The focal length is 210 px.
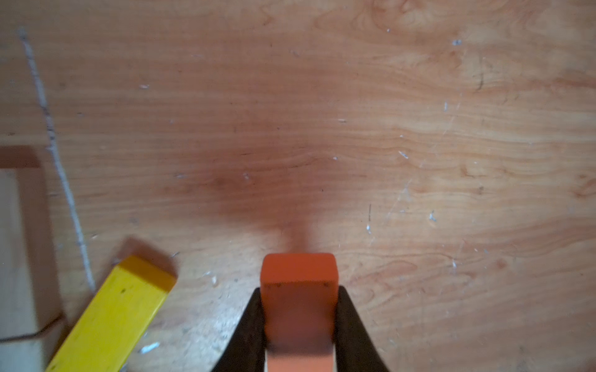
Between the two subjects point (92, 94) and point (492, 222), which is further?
point (492, 222)

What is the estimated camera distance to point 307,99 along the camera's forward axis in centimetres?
13.3

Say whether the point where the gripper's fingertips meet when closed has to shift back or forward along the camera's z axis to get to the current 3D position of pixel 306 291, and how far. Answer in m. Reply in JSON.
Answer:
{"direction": "back", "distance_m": 0.019}

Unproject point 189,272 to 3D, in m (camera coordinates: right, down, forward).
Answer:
(-0.067, 0.052, 0.125)

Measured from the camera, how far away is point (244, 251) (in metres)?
0.131

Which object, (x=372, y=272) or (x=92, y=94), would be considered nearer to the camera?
(x=92, y=94)

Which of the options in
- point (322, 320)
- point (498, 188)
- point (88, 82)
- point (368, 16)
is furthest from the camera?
point (498, 188)

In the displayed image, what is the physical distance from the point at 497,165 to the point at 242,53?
20.4cm

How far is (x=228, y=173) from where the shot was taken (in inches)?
4.98

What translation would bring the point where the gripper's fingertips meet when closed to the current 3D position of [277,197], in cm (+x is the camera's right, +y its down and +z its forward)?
(-1.5, -4.0, 3.8)

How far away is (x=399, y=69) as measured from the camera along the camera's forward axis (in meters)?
0.145

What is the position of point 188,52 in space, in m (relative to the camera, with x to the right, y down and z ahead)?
(-0.065, -0.068, 0.119)

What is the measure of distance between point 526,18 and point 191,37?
248mm

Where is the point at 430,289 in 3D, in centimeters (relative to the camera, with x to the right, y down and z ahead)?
(9.9, 7.9, 16.0)

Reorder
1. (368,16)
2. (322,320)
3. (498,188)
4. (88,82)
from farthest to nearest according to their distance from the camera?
(498,188)
(368,16)
(88,82)
(322,320)

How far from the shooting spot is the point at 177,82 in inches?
4.66

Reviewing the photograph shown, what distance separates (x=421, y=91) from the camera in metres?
0.149

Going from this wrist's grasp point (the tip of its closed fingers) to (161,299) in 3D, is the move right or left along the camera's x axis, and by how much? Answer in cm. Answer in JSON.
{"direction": "left", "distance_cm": 7.4}

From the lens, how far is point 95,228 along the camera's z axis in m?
0.114

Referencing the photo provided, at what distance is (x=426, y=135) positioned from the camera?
15.2cm

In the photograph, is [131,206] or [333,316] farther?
[131,206]

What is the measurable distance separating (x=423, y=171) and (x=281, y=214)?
0.107 m

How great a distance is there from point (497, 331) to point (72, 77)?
339 mm

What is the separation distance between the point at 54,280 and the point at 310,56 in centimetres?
18.5

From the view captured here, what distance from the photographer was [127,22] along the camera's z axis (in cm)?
11.2

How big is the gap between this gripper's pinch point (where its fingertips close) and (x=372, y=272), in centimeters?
7.5

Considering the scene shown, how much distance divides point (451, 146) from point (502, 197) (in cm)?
6.3
